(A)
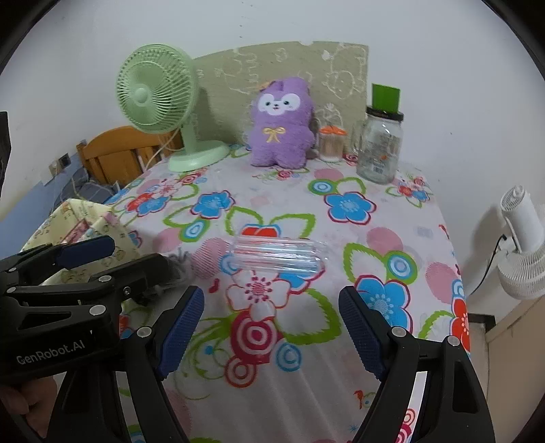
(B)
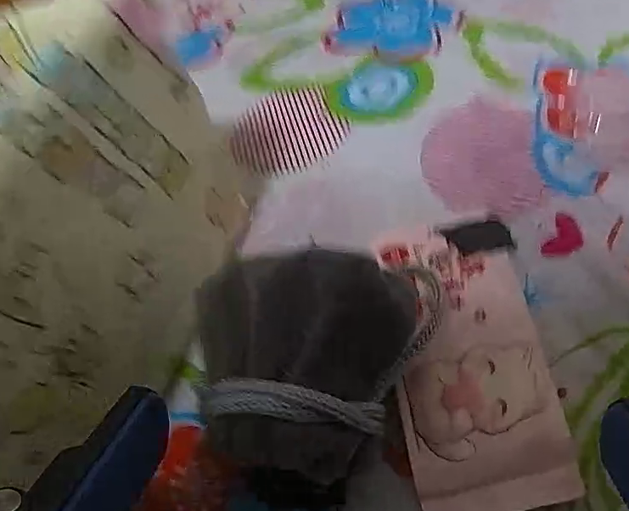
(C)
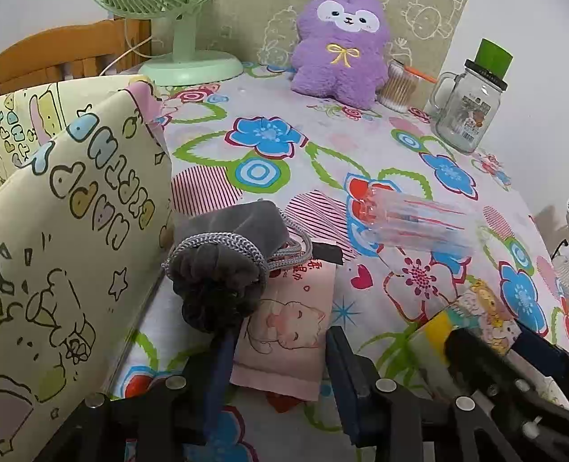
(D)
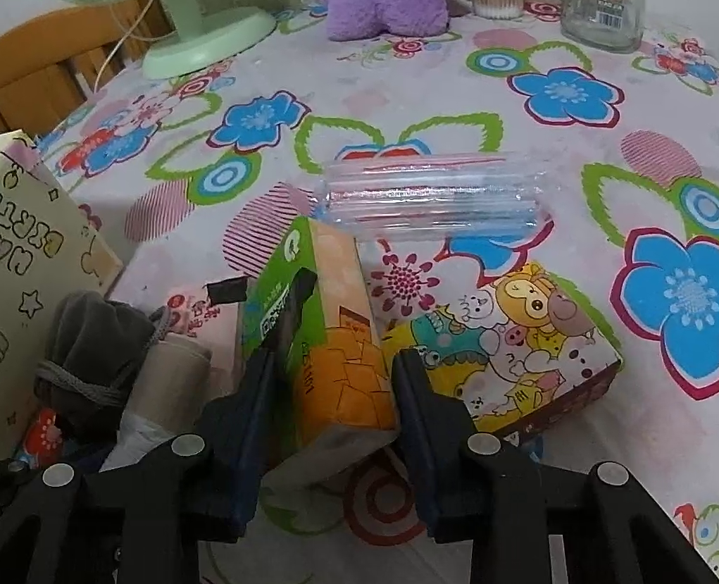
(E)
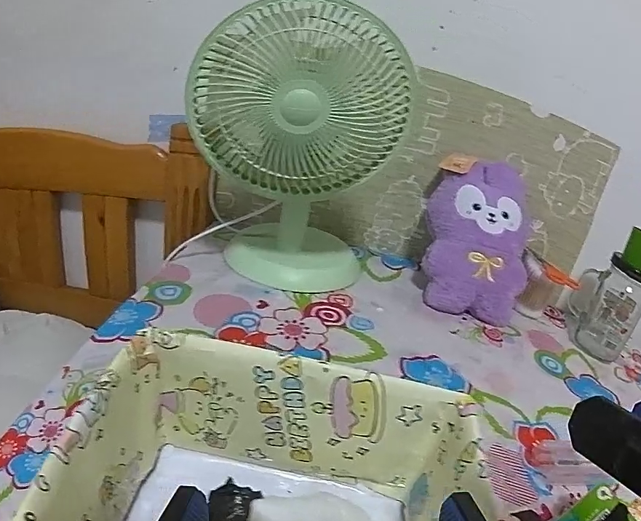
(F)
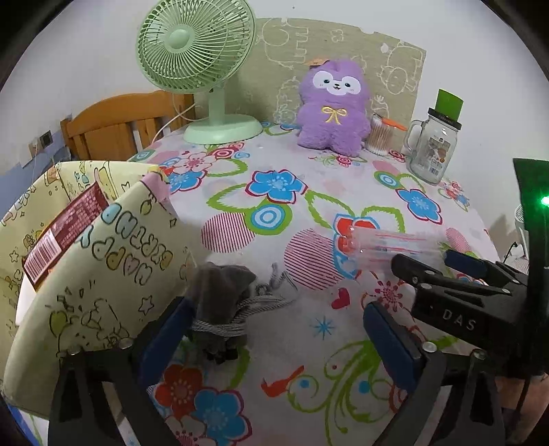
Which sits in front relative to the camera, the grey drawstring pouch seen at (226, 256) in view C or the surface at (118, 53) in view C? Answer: grey drawstring pouch seen at (226, 256) in view C
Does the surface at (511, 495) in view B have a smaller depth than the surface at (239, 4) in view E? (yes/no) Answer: yes
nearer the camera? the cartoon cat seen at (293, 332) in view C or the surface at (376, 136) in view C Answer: cartoon cat seen at (293, 332) in view C
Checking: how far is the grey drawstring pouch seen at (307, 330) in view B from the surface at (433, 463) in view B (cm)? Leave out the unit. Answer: 4.6
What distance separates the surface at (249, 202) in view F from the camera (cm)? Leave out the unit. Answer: 23.2
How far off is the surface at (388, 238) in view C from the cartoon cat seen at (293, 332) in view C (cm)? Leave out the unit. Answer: 9.9
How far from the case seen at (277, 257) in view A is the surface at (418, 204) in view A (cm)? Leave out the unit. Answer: 27.6
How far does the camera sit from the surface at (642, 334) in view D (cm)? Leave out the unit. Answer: 14.2
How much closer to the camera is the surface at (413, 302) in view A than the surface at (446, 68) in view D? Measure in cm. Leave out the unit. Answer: 11.3
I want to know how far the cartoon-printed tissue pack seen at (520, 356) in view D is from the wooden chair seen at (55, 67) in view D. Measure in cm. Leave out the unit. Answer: 92.5
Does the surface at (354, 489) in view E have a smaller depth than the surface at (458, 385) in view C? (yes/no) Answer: no
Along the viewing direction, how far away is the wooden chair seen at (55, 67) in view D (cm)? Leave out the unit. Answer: 61.2
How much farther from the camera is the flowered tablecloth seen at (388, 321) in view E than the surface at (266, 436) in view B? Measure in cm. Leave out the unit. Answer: 38.7
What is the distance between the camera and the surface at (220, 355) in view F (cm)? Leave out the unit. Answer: 11.7
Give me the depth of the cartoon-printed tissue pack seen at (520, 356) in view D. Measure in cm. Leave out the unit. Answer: 12.4
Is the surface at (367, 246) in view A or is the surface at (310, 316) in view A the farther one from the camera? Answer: surface at (367, 246) in view A
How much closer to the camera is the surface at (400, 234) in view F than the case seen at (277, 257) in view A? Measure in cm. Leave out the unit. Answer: 4.2
